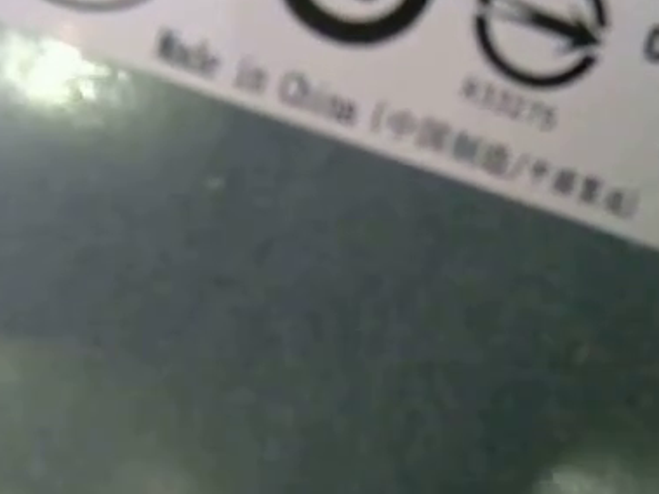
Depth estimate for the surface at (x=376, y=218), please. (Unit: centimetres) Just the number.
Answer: 2.9
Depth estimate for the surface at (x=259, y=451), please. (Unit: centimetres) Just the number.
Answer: 3.0
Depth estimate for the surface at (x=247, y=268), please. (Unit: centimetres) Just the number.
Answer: 2.9
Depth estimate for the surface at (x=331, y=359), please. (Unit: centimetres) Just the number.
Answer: 2.9
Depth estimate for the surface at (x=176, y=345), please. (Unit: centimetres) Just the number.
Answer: 2.9
